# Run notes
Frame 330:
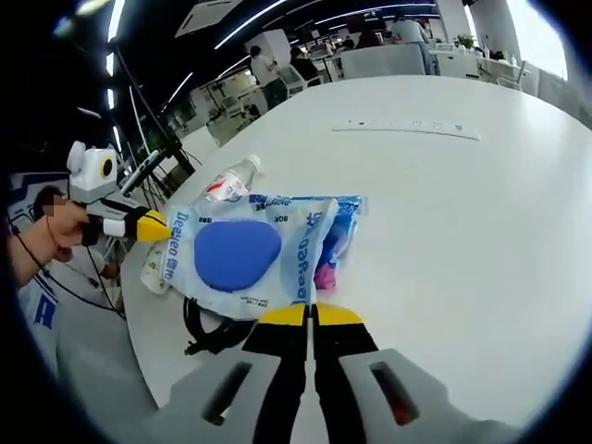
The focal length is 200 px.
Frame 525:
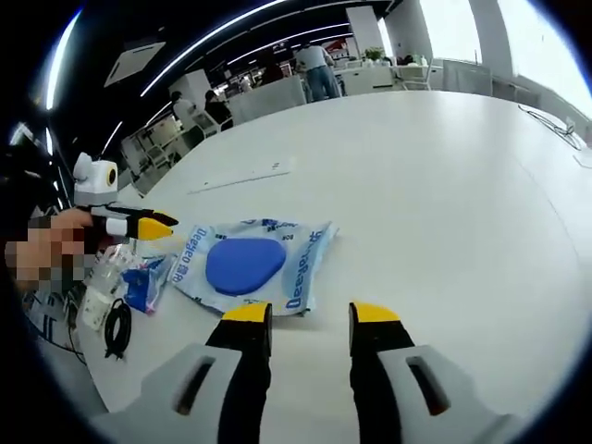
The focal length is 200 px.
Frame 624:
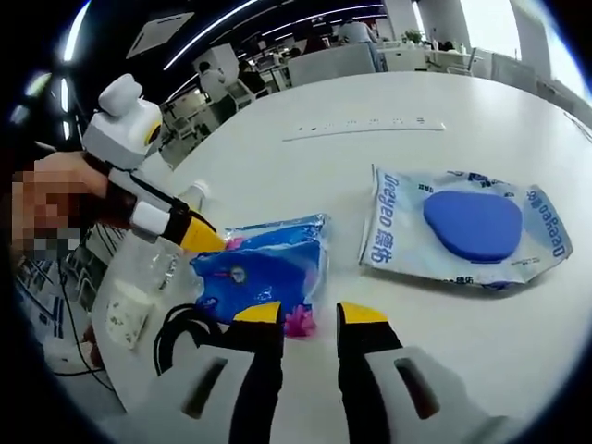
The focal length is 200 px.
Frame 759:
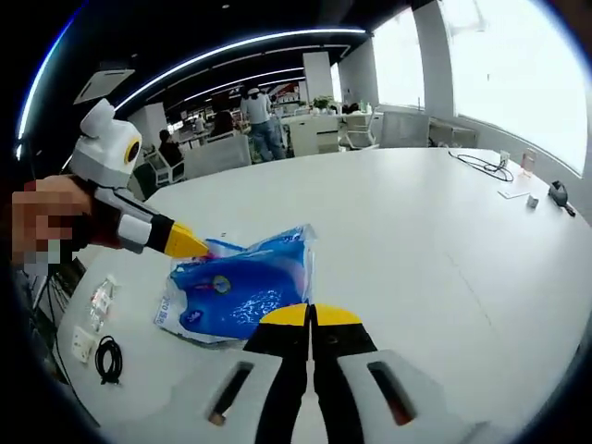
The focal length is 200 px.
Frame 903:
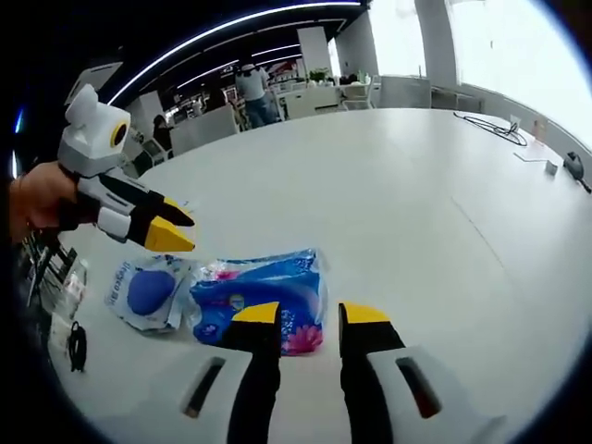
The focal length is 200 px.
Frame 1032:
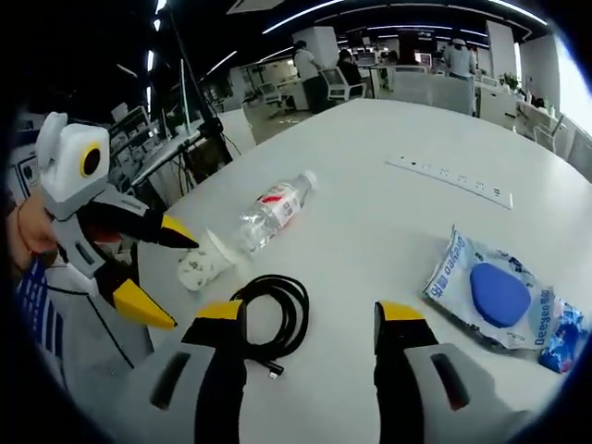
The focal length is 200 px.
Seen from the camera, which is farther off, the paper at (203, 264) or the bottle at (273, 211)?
bottle
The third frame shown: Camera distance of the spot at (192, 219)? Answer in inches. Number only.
6
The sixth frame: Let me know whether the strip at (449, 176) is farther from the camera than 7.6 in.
Yes.
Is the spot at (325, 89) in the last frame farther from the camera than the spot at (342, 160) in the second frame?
Yes.
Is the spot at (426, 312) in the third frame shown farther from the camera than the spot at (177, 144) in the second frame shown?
No.
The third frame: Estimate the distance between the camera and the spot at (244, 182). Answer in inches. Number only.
12
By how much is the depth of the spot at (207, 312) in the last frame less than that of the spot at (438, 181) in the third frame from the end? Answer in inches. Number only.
19
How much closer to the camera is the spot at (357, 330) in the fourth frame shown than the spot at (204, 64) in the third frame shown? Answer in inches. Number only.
86
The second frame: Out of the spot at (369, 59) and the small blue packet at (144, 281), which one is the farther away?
spot at (369, 59)
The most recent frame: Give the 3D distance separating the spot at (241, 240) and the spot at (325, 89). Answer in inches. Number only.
133
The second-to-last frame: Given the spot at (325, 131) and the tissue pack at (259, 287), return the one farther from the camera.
spot at (325, 131)
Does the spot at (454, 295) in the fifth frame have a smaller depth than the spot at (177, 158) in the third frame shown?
Yes.
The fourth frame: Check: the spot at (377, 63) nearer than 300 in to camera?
Yes.
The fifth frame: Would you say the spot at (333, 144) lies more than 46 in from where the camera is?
No.
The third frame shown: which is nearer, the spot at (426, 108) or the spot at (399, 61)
spot at (426, 108)
